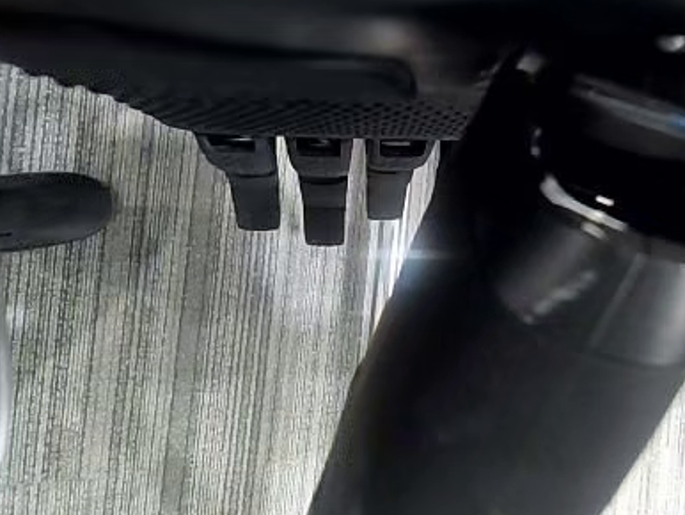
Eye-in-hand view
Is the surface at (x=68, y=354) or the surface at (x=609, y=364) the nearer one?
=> The surface at (x=609, y=364).
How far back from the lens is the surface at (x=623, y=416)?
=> About 5.9 cm.
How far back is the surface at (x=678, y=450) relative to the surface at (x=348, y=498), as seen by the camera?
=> About 85.3 cm.
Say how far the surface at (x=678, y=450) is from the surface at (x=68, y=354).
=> About 96.4 cm.
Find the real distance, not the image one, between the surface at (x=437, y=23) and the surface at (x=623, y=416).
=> About 4.7 cm.
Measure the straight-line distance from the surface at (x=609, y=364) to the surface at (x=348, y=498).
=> About 3.8 cm.
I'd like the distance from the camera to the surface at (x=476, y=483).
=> About 6.3 cm.
